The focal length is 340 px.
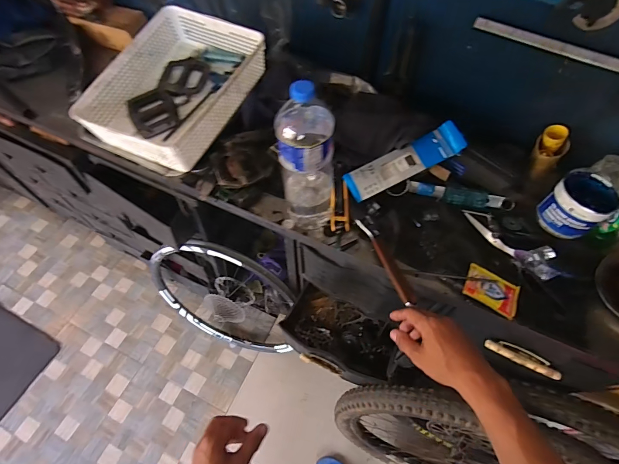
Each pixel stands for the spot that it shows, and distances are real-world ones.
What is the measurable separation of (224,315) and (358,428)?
0.540m

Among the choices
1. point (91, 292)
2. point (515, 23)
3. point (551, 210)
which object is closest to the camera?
point (515, 23)

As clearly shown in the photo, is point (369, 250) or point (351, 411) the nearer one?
point (369, 250)

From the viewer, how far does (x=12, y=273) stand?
57.82 inches

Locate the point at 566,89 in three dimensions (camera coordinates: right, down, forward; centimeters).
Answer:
(47.2, -26.3, 62.9)

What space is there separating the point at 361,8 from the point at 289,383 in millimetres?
1207

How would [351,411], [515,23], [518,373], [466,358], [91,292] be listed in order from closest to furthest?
[466,358] → [515,23] → [518,373] → [351,411] → [91,292]

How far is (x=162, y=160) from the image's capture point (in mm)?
638

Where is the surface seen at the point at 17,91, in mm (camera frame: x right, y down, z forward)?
(-759, -365, 890)

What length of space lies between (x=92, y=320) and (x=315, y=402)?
37.71 inches

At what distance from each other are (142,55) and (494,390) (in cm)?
84.7

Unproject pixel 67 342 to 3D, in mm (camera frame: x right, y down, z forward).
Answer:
(-951, 436, 1344)

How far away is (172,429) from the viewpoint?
3.936ft

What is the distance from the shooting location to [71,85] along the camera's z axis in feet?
2.861

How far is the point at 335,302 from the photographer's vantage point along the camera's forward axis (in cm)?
91.0

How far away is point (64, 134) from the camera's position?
2.846 feet

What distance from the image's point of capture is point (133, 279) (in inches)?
58.15

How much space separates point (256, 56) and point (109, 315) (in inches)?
48.55

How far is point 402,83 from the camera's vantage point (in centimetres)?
73.8

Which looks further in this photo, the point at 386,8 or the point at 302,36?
the point at 302,36

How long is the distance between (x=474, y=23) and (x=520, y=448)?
65.8cm

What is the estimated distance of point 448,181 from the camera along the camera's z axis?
2.403ft
